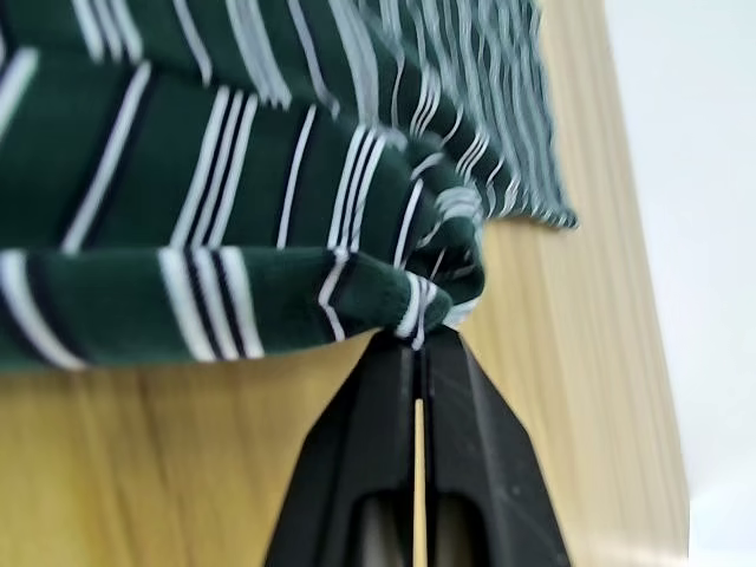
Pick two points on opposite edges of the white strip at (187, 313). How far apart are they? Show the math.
Actual size ≈ 2.4 cm
Edge pixels: (167, 248), (202, 360)
Apparent size = √((202 − 167)² + (360 − 248)²) = 117 px
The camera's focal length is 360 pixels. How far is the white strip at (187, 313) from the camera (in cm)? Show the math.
Depth = focal length × actual size ÷ apparent size = 360 × 2.4 ÷ 117 = 7.4 cm
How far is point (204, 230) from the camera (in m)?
0.084
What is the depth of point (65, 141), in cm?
6.7
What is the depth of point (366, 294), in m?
0.088
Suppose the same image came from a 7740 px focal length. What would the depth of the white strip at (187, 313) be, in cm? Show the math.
Depth = focal length × actual size ÷ apparent size = 7740 × 2.4 ÷ 117 = 158.8 cm
